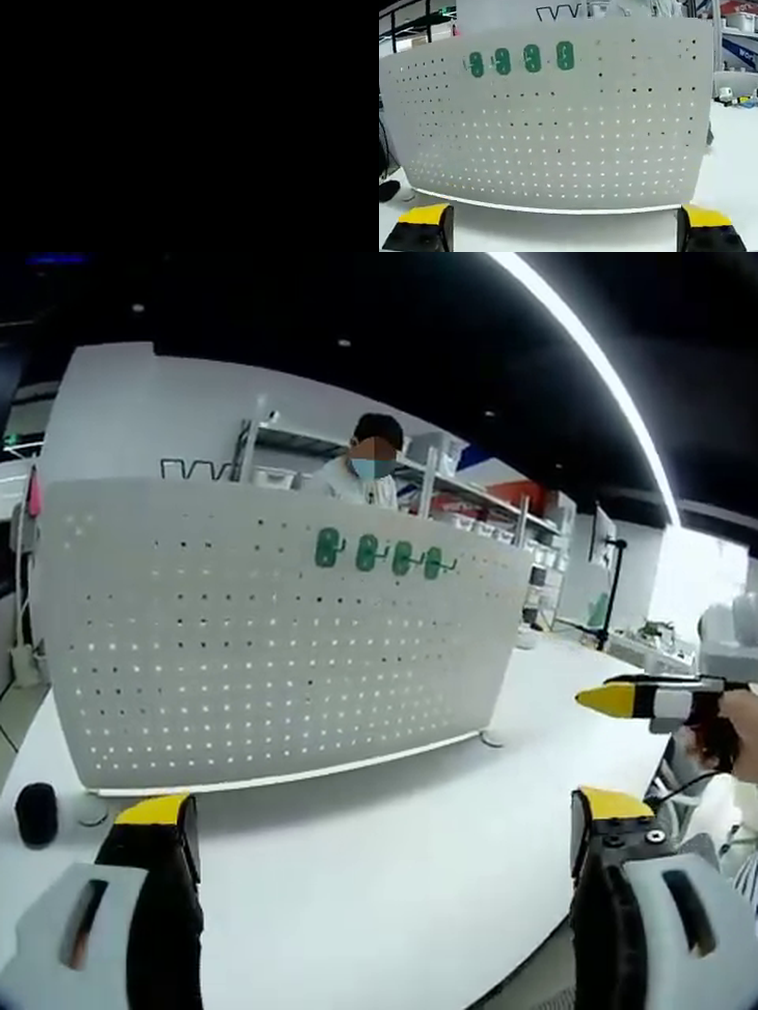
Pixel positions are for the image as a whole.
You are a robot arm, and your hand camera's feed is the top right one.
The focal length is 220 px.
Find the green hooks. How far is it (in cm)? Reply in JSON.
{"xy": [533, 58], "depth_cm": 33.7}
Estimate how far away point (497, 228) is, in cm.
38.4
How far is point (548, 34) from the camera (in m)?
0.323
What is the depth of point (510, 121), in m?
0.376
